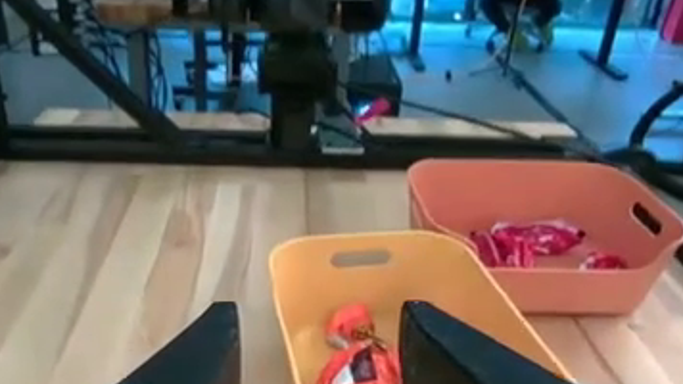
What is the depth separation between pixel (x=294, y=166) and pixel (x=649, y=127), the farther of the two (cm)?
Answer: 246.0
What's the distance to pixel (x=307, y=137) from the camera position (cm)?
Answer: 74.8
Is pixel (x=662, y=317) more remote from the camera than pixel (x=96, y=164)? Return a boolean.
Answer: false
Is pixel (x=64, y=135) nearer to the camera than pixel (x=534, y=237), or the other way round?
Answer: pixel (x=534, y=237)
